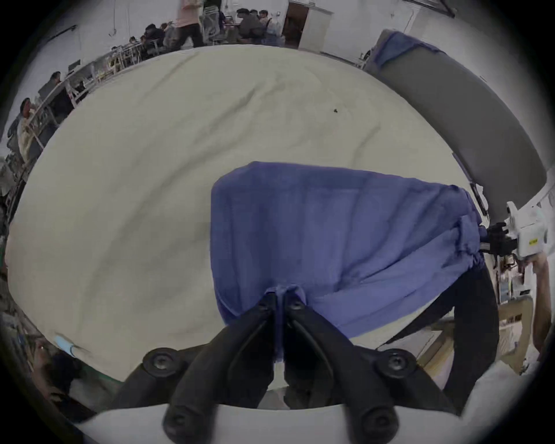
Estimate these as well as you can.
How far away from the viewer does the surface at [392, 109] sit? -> 45.9 centimetres
